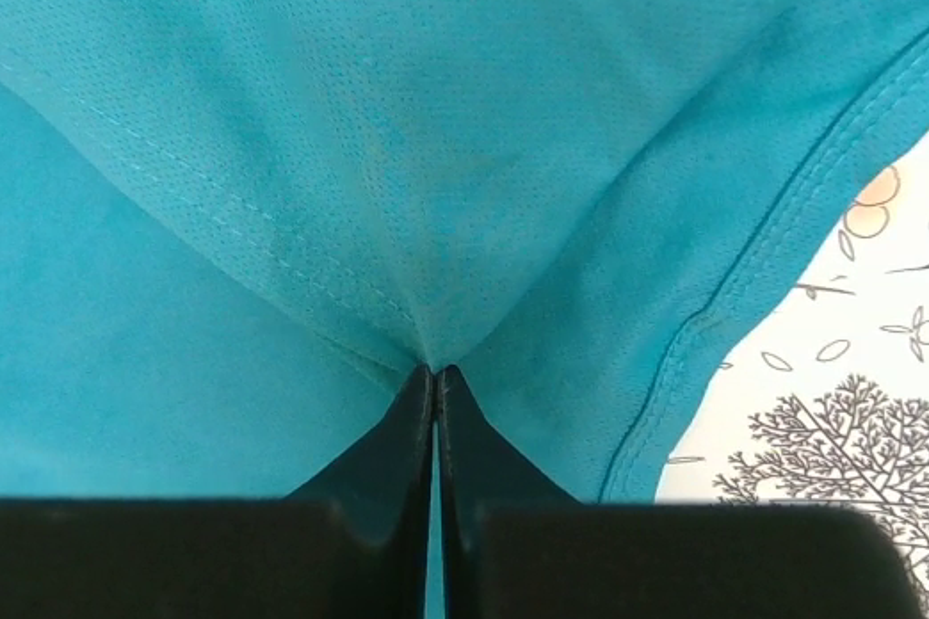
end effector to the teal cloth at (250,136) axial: 37 mm
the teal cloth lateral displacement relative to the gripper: 39 mm left
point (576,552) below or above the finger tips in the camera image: below
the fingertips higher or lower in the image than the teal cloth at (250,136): lower
